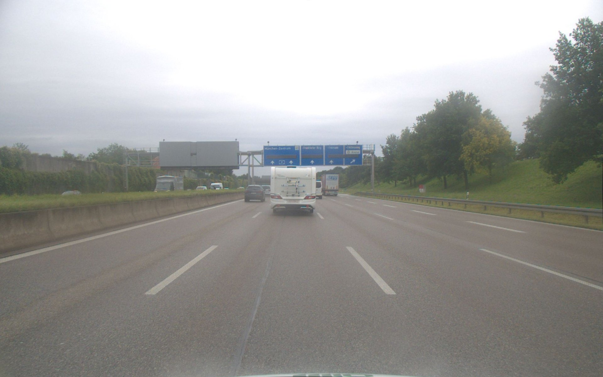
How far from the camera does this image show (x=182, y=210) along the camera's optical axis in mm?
28562

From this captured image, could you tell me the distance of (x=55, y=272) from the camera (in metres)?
8.77

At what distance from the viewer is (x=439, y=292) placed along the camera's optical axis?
299 inches

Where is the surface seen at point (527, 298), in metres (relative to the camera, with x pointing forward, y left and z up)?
(7.22, -3.15, -1.54)

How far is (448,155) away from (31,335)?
6833cm

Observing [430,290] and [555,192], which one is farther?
[555,192]

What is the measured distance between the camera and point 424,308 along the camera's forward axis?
6.56 meters

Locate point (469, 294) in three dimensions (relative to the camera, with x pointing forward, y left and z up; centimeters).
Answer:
(742, -239, -152)

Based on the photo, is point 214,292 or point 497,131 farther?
point 497,131

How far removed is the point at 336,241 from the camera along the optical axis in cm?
1455

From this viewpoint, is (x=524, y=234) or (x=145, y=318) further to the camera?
(x=524, y=234)

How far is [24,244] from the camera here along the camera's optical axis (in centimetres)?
1190

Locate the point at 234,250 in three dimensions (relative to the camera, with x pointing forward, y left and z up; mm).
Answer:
(12183, 1727, -1496)

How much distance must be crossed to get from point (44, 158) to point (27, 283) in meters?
73.4

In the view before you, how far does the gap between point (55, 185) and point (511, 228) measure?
233ft

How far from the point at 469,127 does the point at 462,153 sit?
350cm

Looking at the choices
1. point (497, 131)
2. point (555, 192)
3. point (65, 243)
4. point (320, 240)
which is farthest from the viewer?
point (497, 131)

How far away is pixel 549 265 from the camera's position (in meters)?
10.4

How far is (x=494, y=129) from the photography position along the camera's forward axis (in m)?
66.3

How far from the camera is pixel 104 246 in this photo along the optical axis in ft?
41.1

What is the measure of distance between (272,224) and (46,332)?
52.1 ft

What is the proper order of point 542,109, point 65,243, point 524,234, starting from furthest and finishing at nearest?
point 542,109
point 524,234
point 65,243

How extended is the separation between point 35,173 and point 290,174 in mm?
56198
